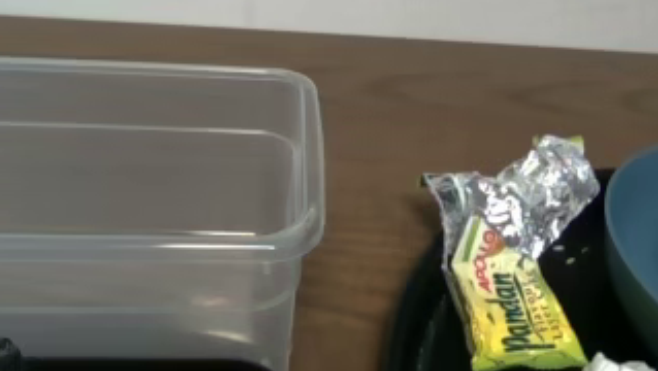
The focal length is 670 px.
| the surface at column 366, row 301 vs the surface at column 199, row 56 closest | surface at column 366, row 301 |
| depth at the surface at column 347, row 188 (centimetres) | 41.3 |
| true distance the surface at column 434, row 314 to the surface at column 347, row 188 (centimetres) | 11.4 |
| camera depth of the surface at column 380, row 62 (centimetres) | 56.3 |
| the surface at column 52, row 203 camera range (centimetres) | 35.7 |
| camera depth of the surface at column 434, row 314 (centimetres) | 32.5 |
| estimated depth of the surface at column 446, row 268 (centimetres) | 33.3 |
